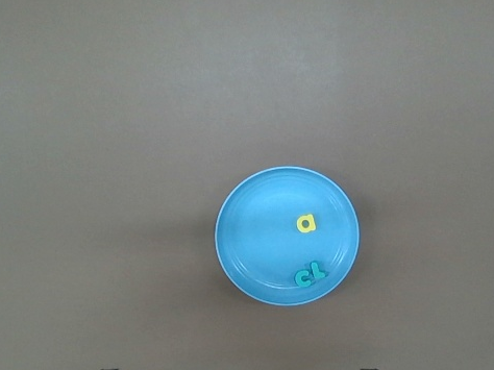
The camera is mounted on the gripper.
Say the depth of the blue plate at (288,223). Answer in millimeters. 571 millimeters.
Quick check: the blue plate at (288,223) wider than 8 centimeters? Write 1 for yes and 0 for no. 1
